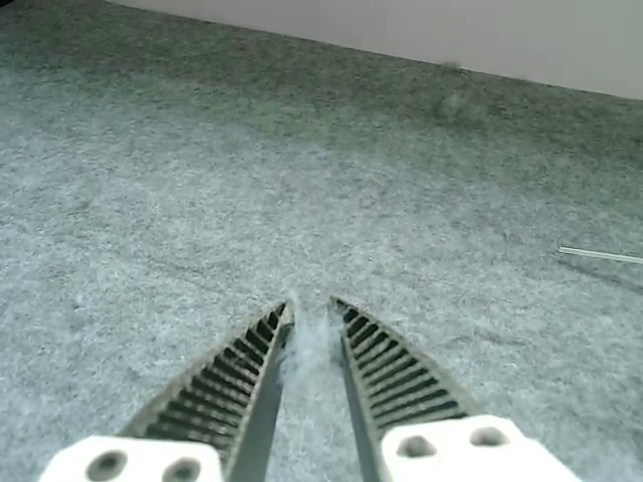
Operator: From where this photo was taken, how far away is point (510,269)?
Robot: 25.8 cm
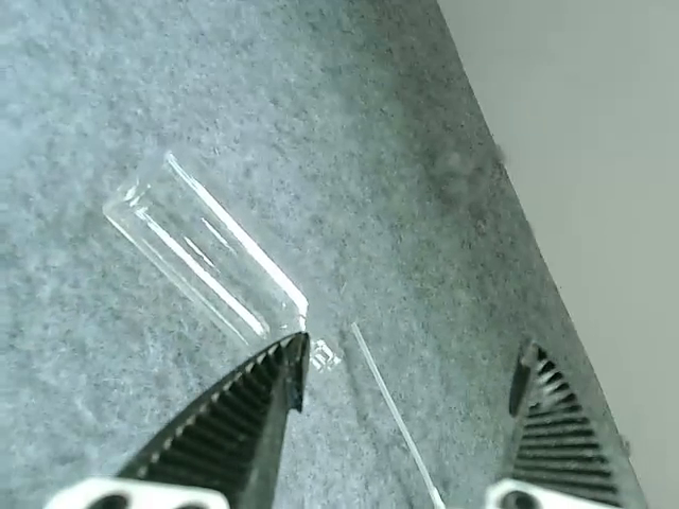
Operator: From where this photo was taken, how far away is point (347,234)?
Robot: 27.6 cm
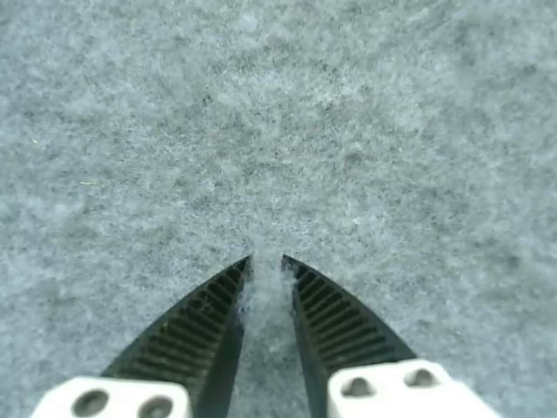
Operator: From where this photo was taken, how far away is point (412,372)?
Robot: 7.3 cm
